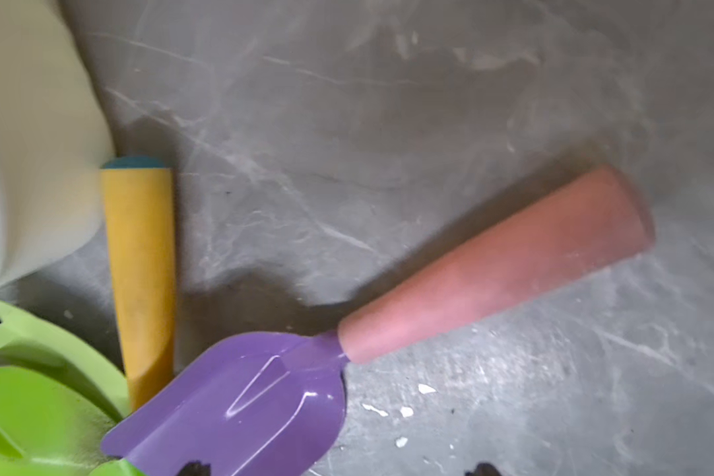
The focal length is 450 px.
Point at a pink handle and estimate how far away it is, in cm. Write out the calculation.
Pixel: (587, 226)
Edge pixels: (337, 332), (641, 200)
Size in the image = √((641 - 337)² + (332 - 200)²) = 331 px
Real size ≈ 10.0 cm
Distance = focal length × real size / size in the image = 450 × 10.0 / 331 = 13.6 cm
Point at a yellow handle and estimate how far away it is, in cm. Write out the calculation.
Pixel: (134, 177)
Edge pixels: (113, 285), (174, 280)
Size in the image = √((174 - 113)² + (285 - 280)²) = 61 px
Real size ≈ 2.3 cm
Distance = focal length × real size / size in the image = 450 × 2.3 / 61 = 17.0 cm
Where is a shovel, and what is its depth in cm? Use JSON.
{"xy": [248, 414], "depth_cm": 17.7}
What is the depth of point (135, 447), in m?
0.173
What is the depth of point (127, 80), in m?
0.182
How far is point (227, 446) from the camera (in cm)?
18.1
